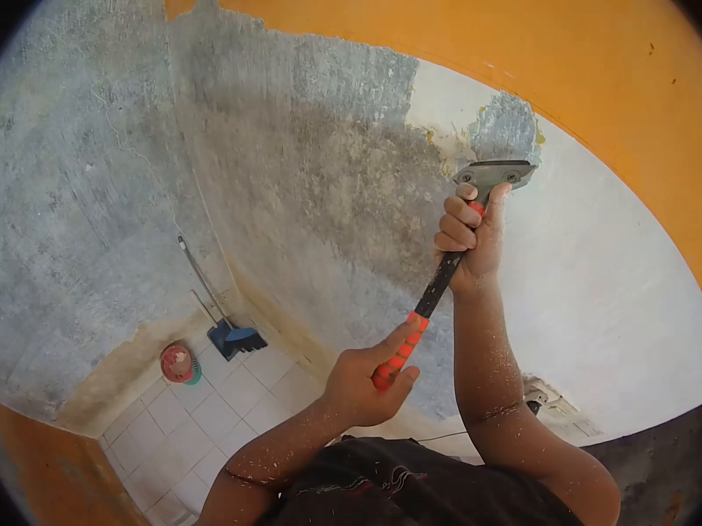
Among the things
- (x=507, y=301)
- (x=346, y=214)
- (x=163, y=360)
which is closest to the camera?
(x=507, y=301)

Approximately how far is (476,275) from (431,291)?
0.052 meters

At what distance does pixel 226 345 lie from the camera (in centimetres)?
175.9

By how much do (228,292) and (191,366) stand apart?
0.603m

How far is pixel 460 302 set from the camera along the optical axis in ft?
0.961

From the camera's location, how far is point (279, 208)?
715 millimetres

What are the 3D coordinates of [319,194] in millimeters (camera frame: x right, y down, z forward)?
(-68, -146, 564)

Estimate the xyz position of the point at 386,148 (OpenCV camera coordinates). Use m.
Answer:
(0.053, -0.173, 0.380)

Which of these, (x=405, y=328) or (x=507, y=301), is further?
(x=507, y=301)

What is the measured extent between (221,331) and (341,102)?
188.6 cm

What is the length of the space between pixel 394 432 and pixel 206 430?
128.8 centimetres

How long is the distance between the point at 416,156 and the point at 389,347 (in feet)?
0.853

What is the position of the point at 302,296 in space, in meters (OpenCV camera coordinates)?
(-0.184, 0.124, 1.001)

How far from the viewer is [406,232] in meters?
0.464

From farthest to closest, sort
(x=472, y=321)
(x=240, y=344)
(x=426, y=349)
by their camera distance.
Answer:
(x=240, y=344)
(x=426, y=349)
(x=472, y=321)

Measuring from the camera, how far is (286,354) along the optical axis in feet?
6.097

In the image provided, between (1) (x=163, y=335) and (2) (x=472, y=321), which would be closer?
(2) (x=472, y=321)

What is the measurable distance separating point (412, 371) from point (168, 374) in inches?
69.96

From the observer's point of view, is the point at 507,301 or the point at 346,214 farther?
the point at 346,214

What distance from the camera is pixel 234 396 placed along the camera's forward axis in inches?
61.48

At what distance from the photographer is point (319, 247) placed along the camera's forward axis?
695 mm

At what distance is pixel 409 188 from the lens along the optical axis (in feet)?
1.315

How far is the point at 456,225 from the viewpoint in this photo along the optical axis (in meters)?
0.257
